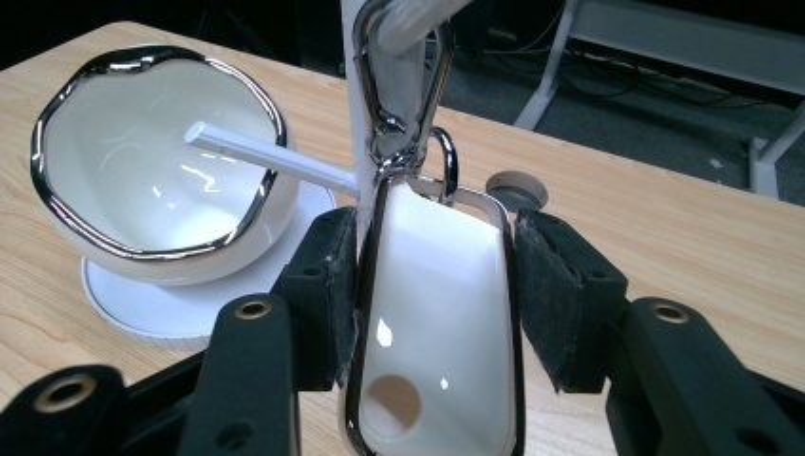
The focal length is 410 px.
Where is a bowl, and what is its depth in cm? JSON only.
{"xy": [171, 213], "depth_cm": 26.8}
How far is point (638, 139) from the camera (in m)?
1.461
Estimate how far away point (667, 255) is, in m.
0.293
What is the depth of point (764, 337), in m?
0.252
